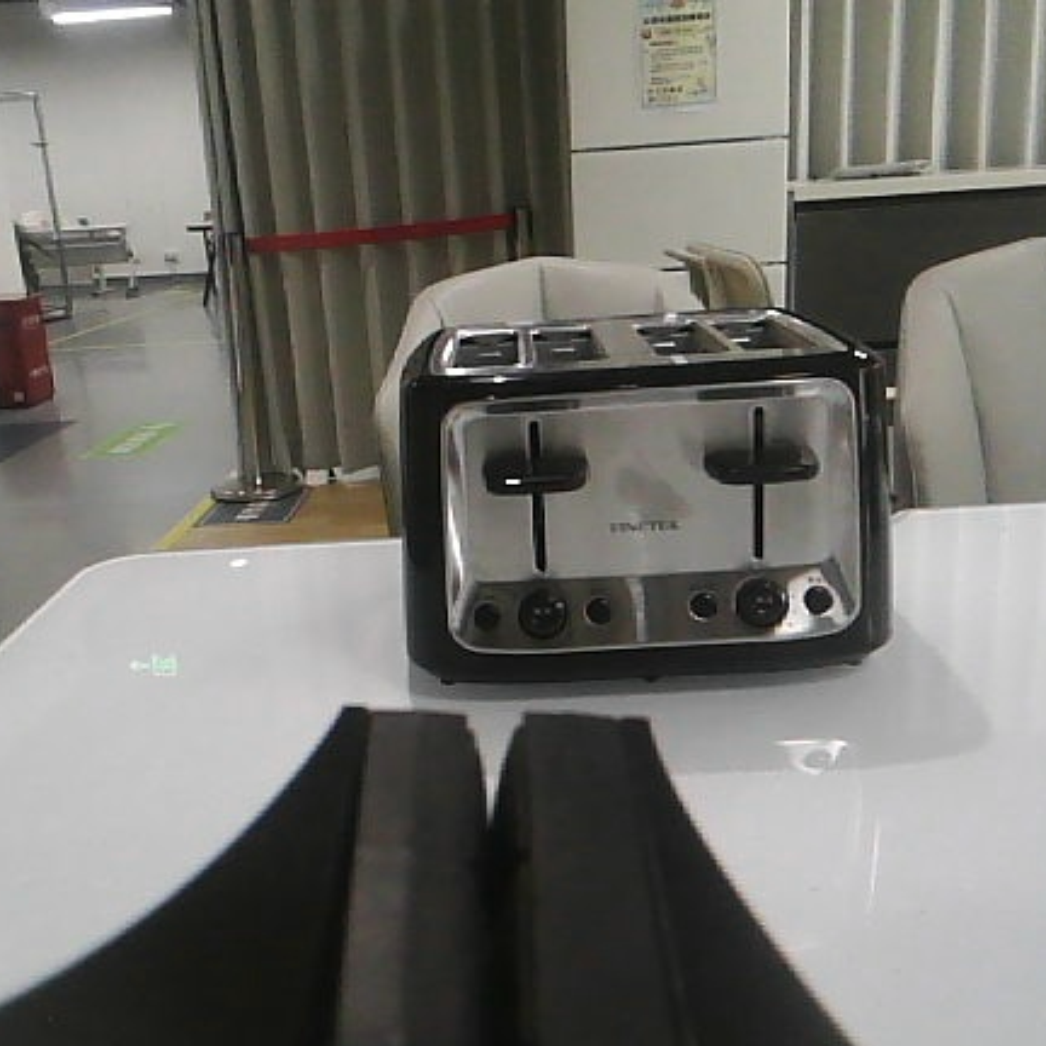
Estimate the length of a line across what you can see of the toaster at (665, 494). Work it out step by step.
Physical span ~ 25.5 cm
Edges: (404, 505), (885, 485)
Span in pixels = sqrt((885 - 404)**2 + (505 - 485)**2) = 481 px
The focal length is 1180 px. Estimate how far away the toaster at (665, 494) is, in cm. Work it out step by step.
Depth = focal length * physical span / span in pixels = 1180 * 25.5 / 481 = 62.6 cm
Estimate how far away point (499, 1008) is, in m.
0.078
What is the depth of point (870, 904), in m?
0.450
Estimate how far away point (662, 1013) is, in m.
0.075
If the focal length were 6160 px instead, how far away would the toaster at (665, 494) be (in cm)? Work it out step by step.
Depth = focal length * physical span / span in pixels = 6160 * 25.5 / 481 = 326.6 cm
